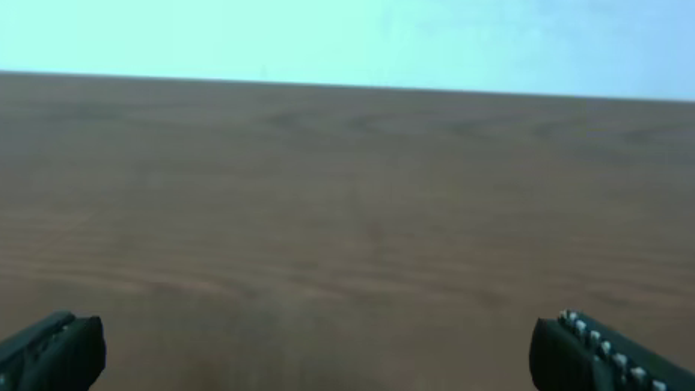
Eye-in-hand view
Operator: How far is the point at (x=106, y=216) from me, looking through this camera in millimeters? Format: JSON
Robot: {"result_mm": 380}
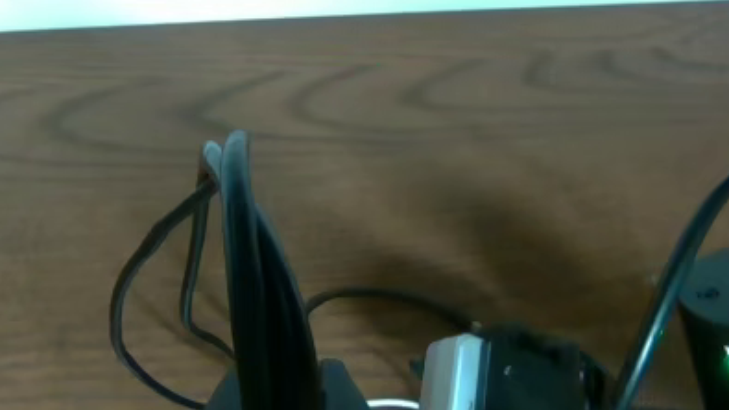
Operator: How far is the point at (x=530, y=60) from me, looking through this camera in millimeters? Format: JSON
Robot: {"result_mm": 618}
